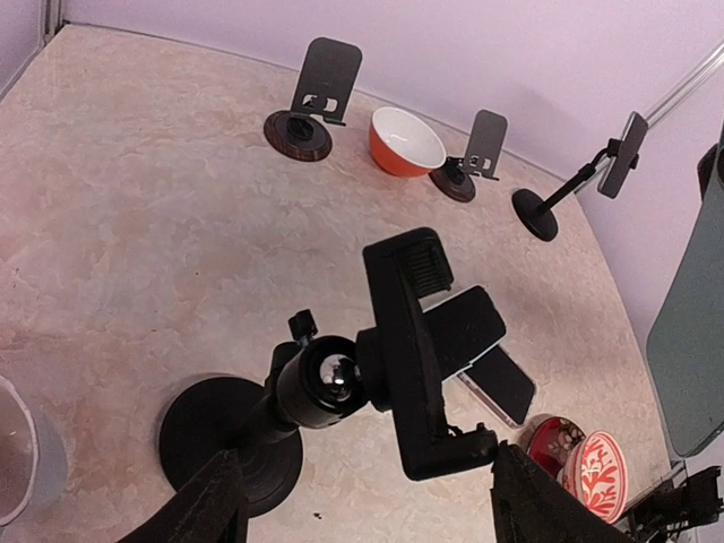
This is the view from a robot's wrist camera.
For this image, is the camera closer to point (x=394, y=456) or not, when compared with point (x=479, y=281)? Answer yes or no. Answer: Yes
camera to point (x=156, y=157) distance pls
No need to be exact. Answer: 38 cm
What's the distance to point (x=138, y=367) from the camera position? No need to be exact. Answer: 27 cm
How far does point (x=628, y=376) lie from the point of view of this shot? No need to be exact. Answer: 61 cm
